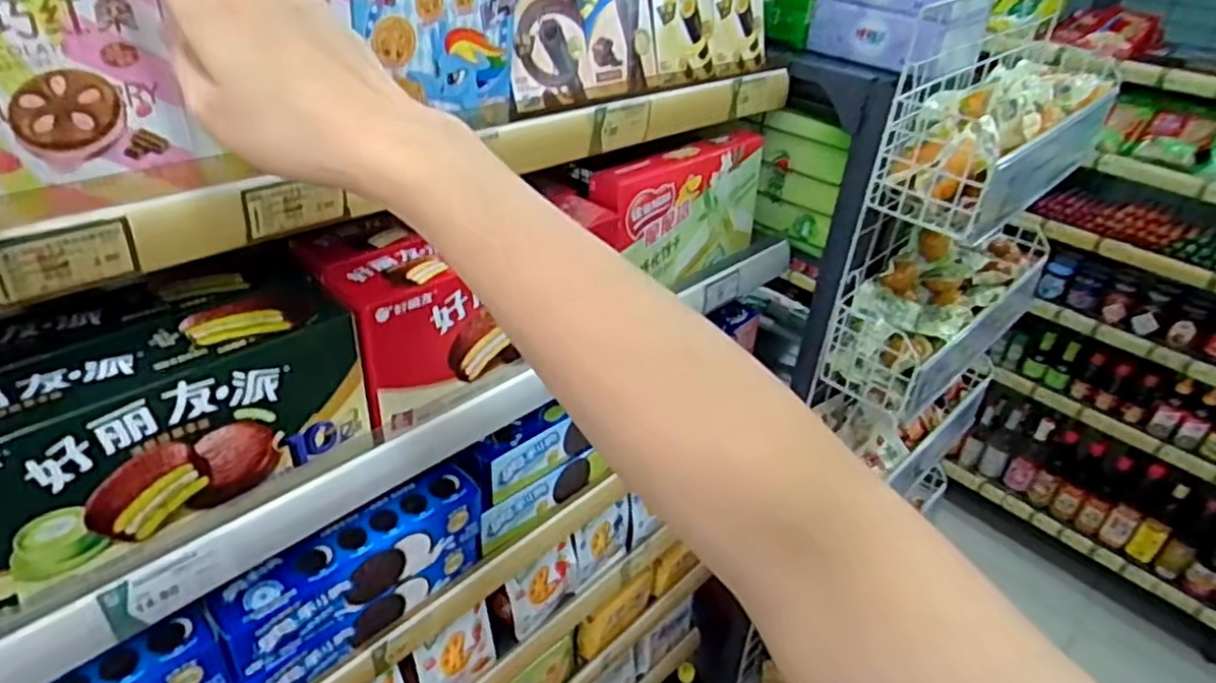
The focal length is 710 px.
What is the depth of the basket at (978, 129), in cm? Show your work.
Opposite edges: (883, 140), (1098, 140)
Actual size ≈ 21.3 cm
Size in the image = 1098 - 883 = 215 px
Distance from the camera = focal length × actual size / size in the image = 710 × 21.3 / 215 = 70.3 cm
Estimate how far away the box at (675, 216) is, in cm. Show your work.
Opposite edges: (588, 199), (762, 146)
Actual size ≈ 18.2 cm
Size in the image = √((762 - 588)² + (199 - 146)²) = 182 px
Distance from the camera = focal length × actual size / size in the image = 710 × 18.2 / 182 = 71.0 cm
